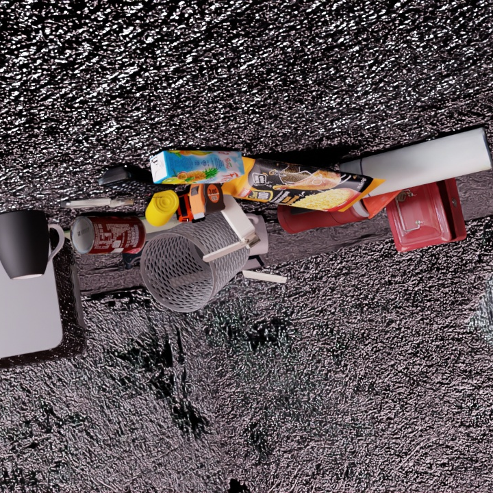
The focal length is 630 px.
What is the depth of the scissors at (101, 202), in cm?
96.0
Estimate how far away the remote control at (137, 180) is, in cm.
87.7
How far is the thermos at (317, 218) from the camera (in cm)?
122.1
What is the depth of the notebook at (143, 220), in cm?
130.0
